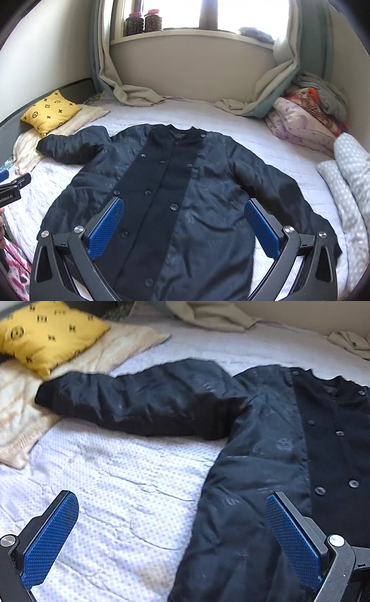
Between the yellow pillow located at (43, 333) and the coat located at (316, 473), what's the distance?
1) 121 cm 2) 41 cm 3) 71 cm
3
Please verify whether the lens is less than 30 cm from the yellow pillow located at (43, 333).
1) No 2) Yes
1
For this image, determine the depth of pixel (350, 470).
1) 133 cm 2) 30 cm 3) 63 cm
2
